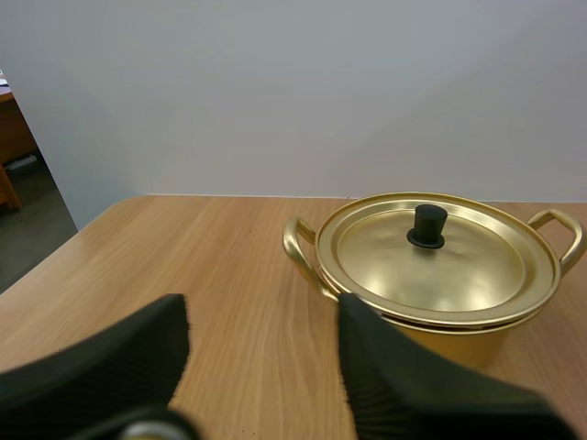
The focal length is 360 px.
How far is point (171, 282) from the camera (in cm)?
35.9
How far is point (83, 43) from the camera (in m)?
0.442
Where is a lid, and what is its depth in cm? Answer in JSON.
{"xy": [438, 260], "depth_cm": 24.8}
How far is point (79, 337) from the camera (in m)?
0.299
